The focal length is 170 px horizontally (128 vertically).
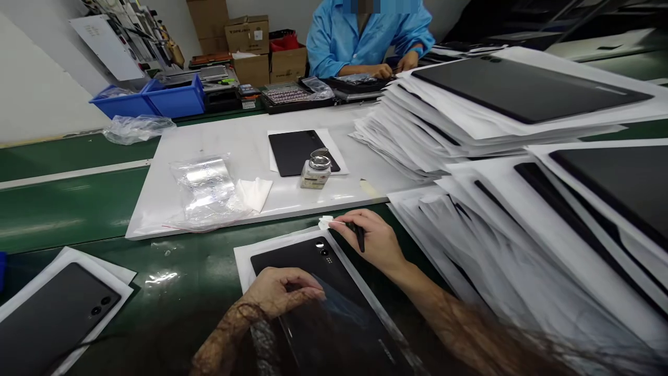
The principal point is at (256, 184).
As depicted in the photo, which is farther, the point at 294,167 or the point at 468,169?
the point at 294,167

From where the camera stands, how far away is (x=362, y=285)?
285mm

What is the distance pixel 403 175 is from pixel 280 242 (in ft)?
1.21

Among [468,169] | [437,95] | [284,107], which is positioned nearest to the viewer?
[468,169]

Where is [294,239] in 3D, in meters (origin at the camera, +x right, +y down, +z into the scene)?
(0.076, 0.146, 0.333)

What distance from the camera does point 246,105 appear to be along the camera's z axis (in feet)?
2.54

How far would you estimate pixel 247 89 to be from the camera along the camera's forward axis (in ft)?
2.86

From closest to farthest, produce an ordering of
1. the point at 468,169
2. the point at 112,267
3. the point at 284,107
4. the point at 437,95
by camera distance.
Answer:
the point at 468,169
the point at 437,95
the point at 112,267
the point at 284,107

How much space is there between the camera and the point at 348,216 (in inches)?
11.10

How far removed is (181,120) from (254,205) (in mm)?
684

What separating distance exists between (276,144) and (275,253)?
400 millimetres

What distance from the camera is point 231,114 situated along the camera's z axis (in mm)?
748

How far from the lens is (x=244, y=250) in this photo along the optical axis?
1.069 ft

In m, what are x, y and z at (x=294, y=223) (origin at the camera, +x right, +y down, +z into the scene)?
(0.084, 0.116, 0.366)

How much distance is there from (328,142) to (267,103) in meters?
0.37

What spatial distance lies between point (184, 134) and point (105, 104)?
13.90 inches

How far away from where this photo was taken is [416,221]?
31.2cm

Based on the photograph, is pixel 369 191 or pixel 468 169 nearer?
pixel 468 169

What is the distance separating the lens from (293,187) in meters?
0.40

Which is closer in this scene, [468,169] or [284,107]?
[468,169]

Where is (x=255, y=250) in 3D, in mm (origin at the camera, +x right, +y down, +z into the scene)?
(-2, 171, 323)

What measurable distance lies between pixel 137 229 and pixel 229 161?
0.994ft

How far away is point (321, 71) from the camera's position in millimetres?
914
